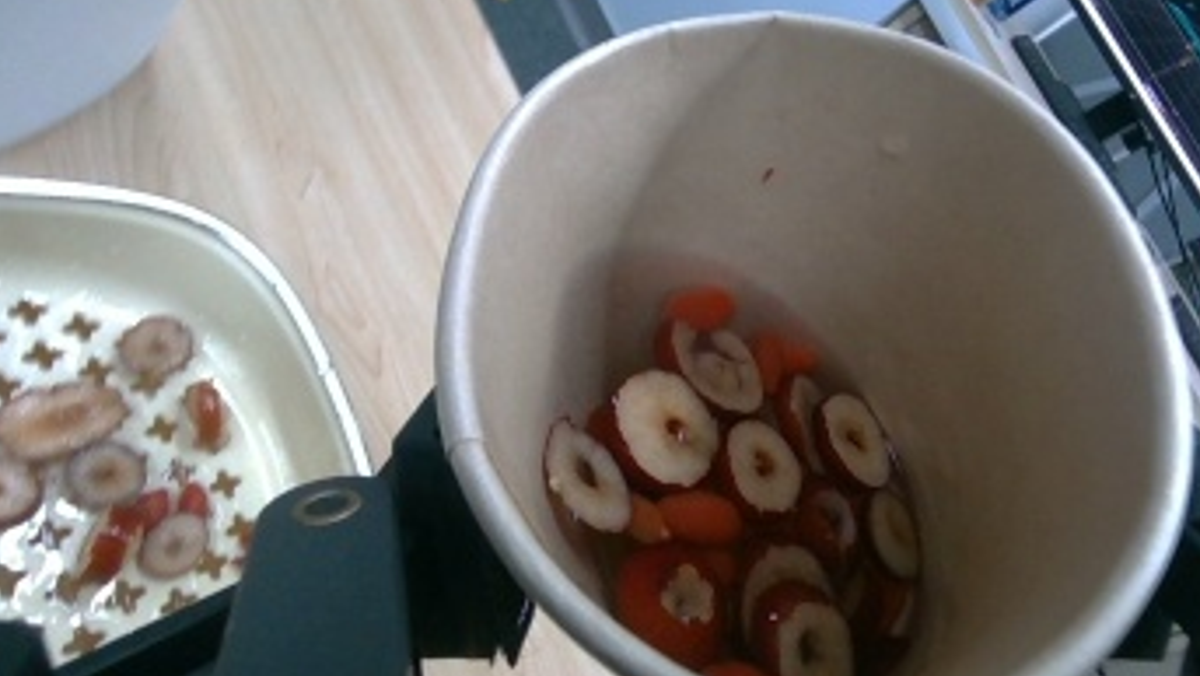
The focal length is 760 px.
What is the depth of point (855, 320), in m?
0.139
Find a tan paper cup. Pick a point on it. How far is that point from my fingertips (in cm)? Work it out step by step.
Where the fingertips would meet: pixel (761, 355), depth ~ 11.2 cm
Tan paper cup: pixel (778, 155), depth ~ 12.0 cm
Ahead = object depth - fingertip depth = 12.0 - 11.2 = 0.8 cm
Right of the fingertips ~ 0.3 cm
Down from the fingertips ~ -3.1 cm
Total distance = sqrt(ahead**2 + right**2 + down**2) = sqrt(0.8**2 + 0.3**2 + (-3.1)**2) = 3.2 cm
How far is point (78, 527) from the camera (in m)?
0.174
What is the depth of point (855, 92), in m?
0.106
